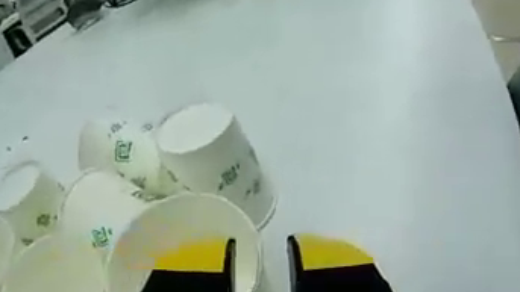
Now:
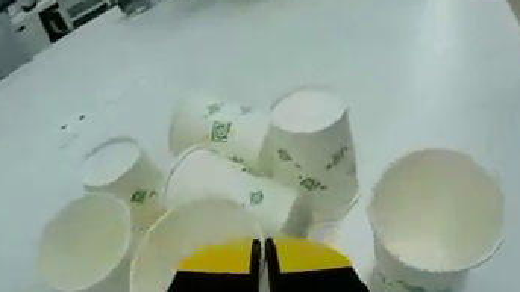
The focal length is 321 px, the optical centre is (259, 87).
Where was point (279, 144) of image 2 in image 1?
[167, 164]
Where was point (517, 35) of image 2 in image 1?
[472, 18]
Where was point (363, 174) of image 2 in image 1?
[281, 188]
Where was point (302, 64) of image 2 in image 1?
[231, 68]
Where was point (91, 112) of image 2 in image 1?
[35, 132]
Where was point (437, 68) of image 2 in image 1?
[376, 62]
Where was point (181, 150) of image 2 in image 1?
[91, 171]
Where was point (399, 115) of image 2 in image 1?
[328, 118]
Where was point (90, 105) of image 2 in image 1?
[33, 125]
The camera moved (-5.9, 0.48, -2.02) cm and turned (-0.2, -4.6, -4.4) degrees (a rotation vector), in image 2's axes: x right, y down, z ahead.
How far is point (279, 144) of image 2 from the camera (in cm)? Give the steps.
Match in image 1: (167, 164)
Lens distortion: too large to triangulate
Depth ≈ 21.2 cm
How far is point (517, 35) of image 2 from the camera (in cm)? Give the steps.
Match in image 1: (472, 18)
Lens distortion: too large to triangulate
Depth ≈ 37.1 cm
